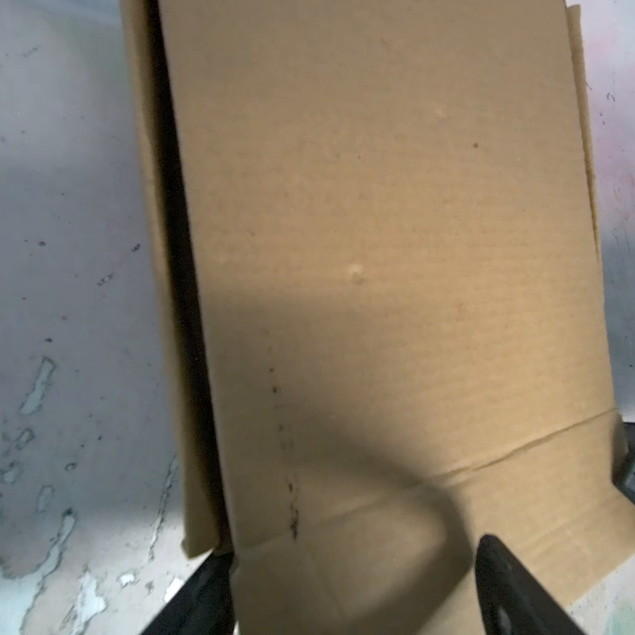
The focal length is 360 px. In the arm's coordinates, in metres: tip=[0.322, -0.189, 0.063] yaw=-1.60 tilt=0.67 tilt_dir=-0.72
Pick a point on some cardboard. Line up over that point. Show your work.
Cardboard: pixel (389, 203)
Going straight down, the gripper lands at: (353, 554)
Offset right in the image ≈ 0.006 m
Offset up in the image ≈ 0.084 m
Image right, in the arm's axes = (cos(yaw), sin(yaw)) = (cos(-1.60), sin(-1.60)) = (-0.029, -1.000)
Image up, in the arm's axes = (-sin(yaw), cos(yaw)) = (1.000, -0.029)
Move = offset right × image right + offset up × image up = 0.006 × (-0.029, -1.000) + 0.084 × (1.000, -0.029) = (0.084, -0.008) m
Target = tip + move = (0.322, -0.189) + (0.084, -0.008) = (0.406, -0.197) m
Length of the move = √(0.084² + (-0.008)²) = 0.084 m
Already lined up (within 0.02 m)? 0.084 ≥ 0.02, so no
